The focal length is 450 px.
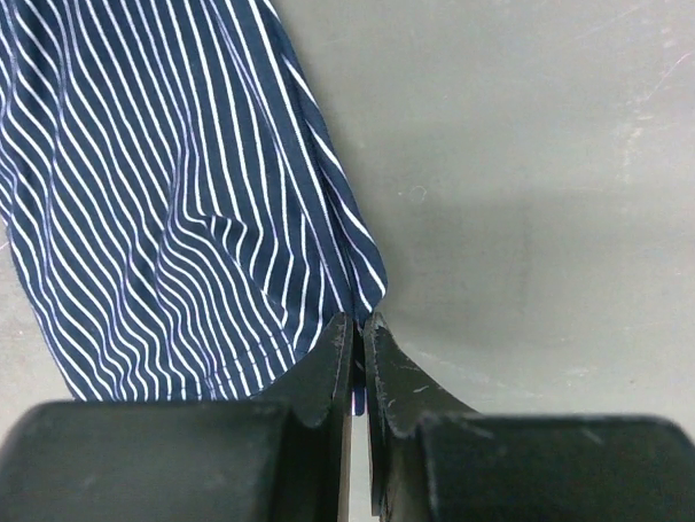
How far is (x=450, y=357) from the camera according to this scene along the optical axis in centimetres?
15.9

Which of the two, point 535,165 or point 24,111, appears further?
point 24,111

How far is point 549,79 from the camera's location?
0.392ft

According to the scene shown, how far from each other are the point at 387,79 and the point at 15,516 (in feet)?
0.438

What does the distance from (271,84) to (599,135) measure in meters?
0.099

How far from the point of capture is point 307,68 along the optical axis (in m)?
0.146

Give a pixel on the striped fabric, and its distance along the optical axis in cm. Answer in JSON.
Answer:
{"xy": [192, 197], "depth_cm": 17.0}

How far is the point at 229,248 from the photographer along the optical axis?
17.0 cm

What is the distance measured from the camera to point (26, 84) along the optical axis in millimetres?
188

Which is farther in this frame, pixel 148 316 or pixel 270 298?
pixel 148 316

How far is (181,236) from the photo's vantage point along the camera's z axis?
0.177 m

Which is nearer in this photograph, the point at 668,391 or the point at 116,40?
the point at 668,391

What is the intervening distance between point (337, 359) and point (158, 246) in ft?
0.385

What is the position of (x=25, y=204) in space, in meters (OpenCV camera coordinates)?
(-0.149, -0.026, 0.209)

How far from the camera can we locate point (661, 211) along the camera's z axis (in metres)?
0.119

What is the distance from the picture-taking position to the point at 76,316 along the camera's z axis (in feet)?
0.715

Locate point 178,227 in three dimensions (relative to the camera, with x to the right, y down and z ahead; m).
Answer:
(-0.066, -0.013, 0.177)

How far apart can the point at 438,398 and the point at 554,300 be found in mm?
75
